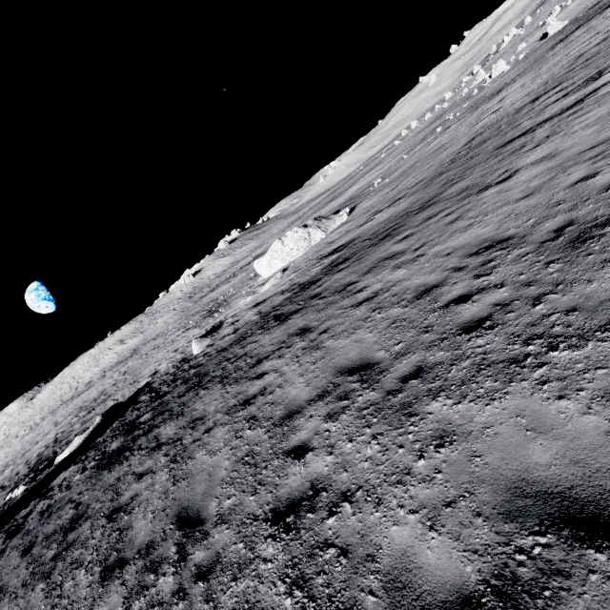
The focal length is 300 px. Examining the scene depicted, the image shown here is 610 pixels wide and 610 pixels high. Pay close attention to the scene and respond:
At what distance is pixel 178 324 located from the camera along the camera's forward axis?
44.8 metres

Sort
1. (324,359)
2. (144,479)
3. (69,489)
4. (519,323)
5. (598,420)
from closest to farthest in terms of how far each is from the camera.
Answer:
(598,420) → (519,323) → (324,359) → (144,479) → (69,489)

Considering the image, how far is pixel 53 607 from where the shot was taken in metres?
5.71

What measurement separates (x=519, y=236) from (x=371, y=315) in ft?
11.8

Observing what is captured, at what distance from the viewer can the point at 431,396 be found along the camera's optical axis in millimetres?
4363

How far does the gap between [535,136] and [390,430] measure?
496 inches

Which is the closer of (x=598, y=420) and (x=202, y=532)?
(x=598, y=420)

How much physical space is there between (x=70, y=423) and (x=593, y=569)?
43355 mm

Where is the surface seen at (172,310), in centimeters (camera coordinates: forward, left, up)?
(7025, 3062, -121)

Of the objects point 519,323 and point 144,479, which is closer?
point 519,323

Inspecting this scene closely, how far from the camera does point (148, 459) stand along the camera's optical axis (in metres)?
9.05

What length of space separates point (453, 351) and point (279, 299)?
1258 centimetres

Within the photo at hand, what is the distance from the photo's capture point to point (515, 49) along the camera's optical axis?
4594 cm

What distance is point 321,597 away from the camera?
3.10 m

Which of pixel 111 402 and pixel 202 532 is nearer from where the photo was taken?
pixel 202 532

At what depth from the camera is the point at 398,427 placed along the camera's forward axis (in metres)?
4.26

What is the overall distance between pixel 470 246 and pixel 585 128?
563 cm

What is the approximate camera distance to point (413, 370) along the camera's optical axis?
200 inches

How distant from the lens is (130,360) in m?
46.2

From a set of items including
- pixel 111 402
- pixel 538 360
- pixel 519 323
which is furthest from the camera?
pixel 111 402

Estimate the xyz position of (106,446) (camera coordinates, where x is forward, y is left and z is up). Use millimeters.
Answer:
(13445, 8760, -6239)

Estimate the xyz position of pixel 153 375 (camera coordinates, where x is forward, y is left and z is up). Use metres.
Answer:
(23.88, 11.83, -5.48)

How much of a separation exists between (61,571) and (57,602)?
1.11 metres
